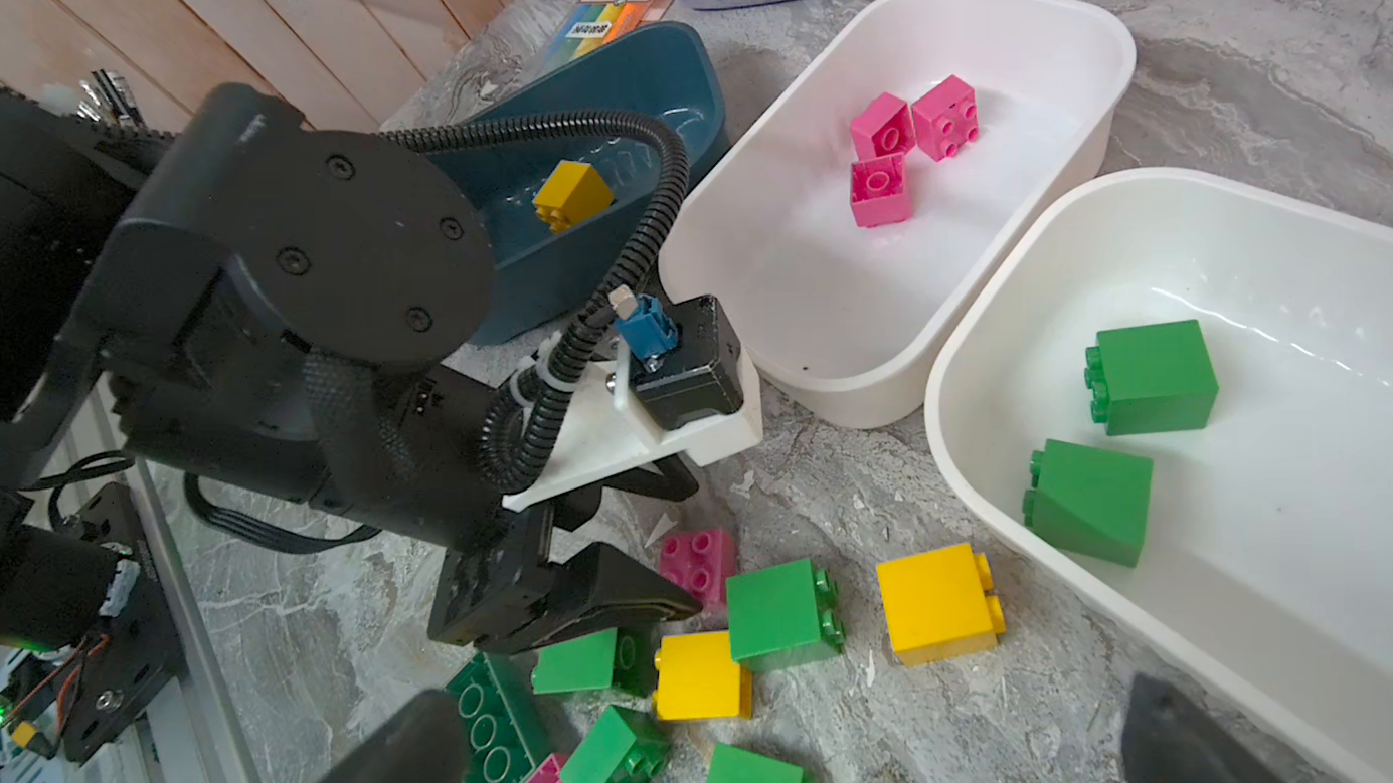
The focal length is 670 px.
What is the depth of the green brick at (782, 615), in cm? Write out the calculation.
Physical size ≈ 4.3 cm
Edge pixels: (730, 626), (833, 606)
Size in the image = √((833 - 730)² + (626 - 606)²) = 105 px
Depth = focal length × physical size / size in the image = 670 × 4.3 / 105 = 27.4 cm
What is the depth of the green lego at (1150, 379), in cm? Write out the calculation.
Physical size ≈ 4.2 cm
Edge pixels: (1144, 326), (1157, 431)
Size in the image = √((1157 - 1144)² + (431 - 326)²) = 106 px
Depth = focal length × physical size / size in the image = 670 × 4.2 / 106 = 26.5 cm
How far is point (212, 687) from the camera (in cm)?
39.0
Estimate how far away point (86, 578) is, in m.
0.420
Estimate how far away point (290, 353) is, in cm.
15.0
